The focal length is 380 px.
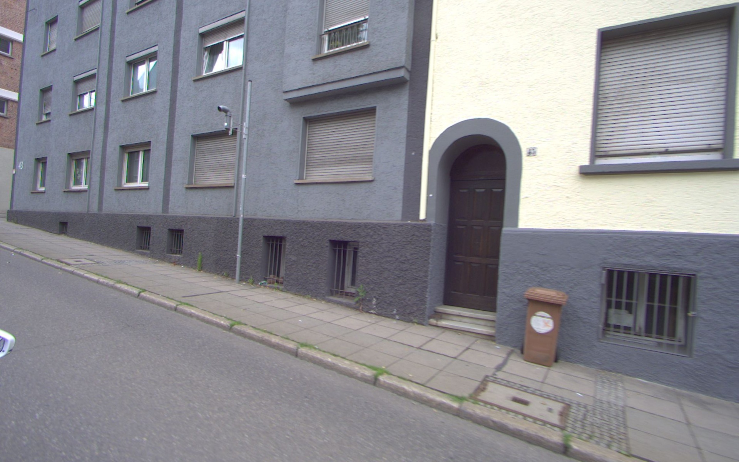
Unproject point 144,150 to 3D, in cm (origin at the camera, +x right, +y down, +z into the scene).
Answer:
(-671, -258, 1123)

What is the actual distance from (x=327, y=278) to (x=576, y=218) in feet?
14.0

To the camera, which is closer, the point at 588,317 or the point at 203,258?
the point at 588,317

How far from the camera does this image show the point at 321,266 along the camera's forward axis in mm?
7207

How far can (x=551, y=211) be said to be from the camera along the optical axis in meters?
5.33

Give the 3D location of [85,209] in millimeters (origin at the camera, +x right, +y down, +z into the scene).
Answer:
(-9552, -1018, 12683)

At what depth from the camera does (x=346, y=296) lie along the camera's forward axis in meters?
7.36

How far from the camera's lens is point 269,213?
26.8ft

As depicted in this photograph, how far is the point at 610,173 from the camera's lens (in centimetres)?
486

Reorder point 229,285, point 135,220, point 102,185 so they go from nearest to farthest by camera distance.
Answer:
point 229,285 → point 135,220 → point 102,185

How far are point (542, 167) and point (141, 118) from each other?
1102 cm

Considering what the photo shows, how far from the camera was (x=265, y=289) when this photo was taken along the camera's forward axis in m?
7.89

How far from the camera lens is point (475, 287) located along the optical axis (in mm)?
6364

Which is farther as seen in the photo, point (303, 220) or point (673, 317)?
point (303, 220)

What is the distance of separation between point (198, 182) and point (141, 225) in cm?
240

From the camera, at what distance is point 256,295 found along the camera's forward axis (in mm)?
7238

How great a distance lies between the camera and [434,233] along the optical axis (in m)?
6.09

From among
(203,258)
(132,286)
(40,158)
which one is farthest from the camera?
(40,158)

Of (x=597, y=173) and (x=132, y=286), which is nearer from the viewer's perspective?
(x=597, y=173)

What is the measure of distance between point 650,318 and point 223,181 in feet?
28.8

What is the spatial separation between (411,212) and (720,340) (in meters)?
4.18

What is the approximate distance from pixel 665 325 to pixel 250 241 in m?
7.43

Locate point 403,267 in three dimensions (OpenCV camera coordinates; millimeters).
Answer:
(546, 419, 6316)
